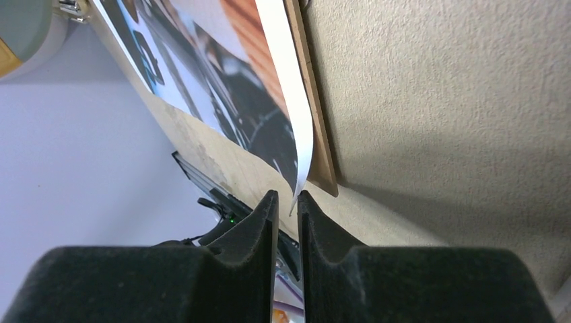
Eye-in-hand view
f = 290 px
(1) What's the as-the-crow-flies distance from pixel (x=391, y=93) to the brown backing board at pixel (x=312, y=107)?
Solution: 3.4 centimetres
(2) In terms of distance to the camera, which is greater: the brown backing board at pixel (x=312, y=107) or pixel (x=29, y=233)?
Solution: pixel (x=29, y=233)
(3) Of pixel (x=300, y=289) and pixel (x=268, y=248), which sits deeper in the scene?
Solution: pixel (x=300, y=289)
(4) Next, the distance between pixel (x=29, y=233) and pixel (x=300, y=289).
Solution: 48.3 centimetres
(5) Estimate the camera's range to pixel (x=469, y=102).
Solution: 7.0 centimetres
